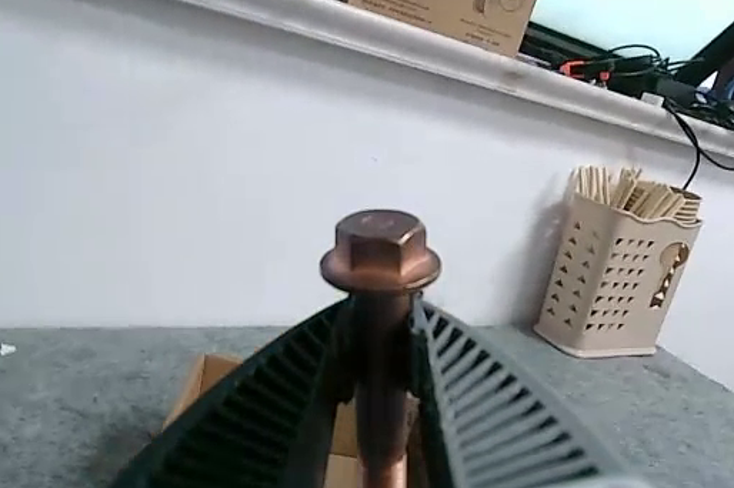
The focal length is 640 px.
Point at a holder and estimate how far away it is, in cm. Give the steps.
Position in the image: (617, 280)
Edge pixels: (594, 357), (635, 215)
Span in pixels = sqrt((635 - 594)^2 + (357 - 215)^2) = 148 px
True span: about 16.1 cm
Distance from the camera = focal length * true span / span in pixels = 640 * 16.1 / 148 = 69.6 cm
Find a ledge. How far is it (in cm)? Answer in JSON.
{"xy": [233, 0], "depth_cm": 43.0}
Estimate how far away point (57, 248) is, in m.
0.445
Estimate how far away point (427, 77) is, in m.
0.557
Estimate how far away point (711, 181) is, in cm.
81.0
